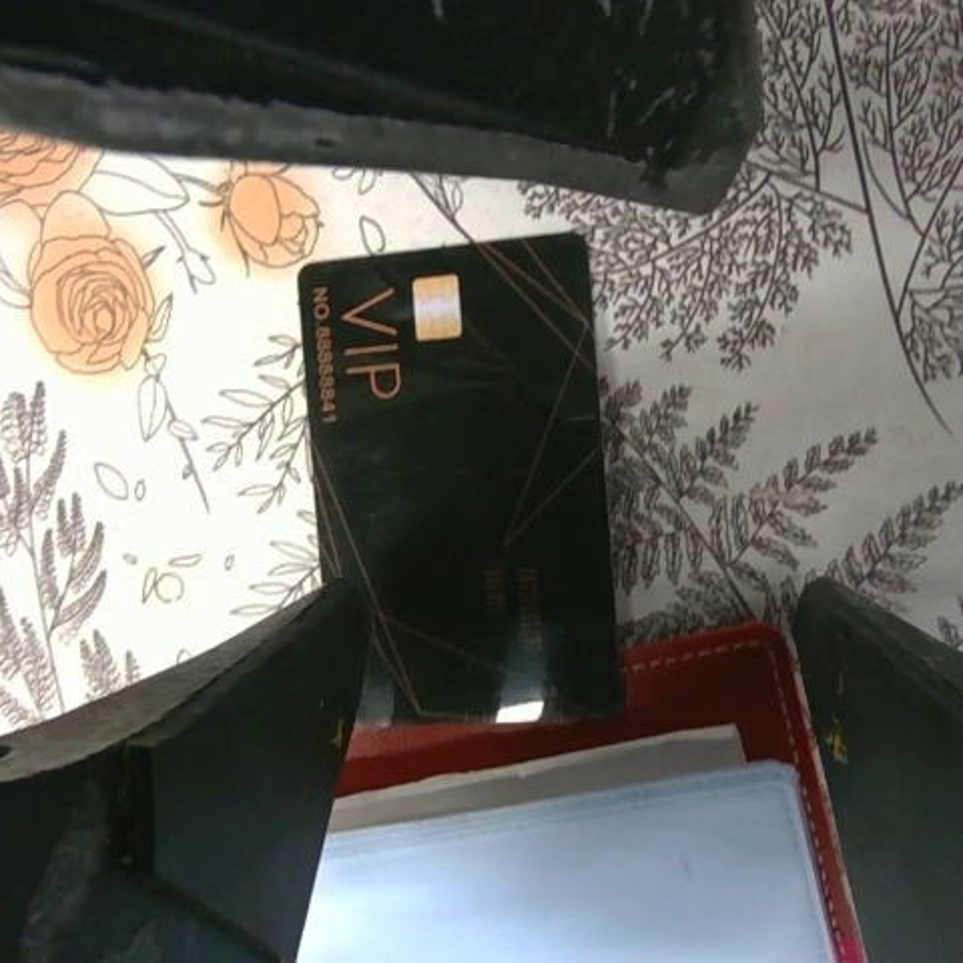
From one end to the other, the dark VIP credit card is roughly 9 centimeters.
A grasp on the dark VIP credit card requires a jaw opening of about 5 centimeters.
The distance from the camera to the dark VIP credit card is 16 centimeters.
